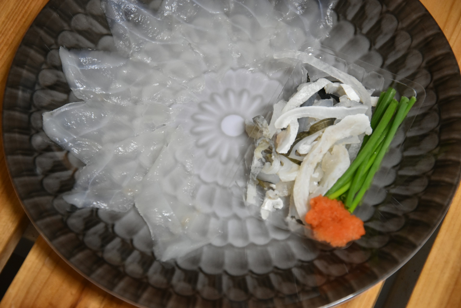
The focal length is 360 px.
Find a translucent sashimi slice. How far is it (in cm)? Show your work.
Location: (101, 124)
Opposite edges: (45, 132), (173, 114)
Span in the image = sqrt((173 - 45)^2 + (132 - 114)^2) = 129 px
Physical span ≈ 7.3 cm
Distance = focal length * physical span / span in the image = 360 * 7.3 / 129 = 20.4 cm
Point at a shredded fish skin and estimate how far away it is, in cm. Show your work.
Location: (320, 152)
Opposite edges: (293, 199), (359, 114)
Span in the image = sqrt((359 - 293)^2 + (199 - 114)^2) = 108 px
Physical span ≈ 5.7 cm
Distance = focal length * physical span / span in the image = 360 * 5.7 / 108 = 19.0 cm
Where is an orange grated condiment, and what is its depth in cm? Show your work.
Location: (333, 222)
Opposite edges: (310, 207), (358, 238)
Span in the image = sqrt((358 - 310)^2 + (238 - 207)^2) = 57 px
Physical span ≈ 2.8 cm
Distance = focal length * physical span / span in the image = 360 * 2.8 / 57 = 17.7 cm
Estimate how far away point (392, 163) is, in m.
0.203
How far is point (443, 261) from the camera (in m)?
0.204
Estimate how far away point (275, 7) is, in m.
0.226
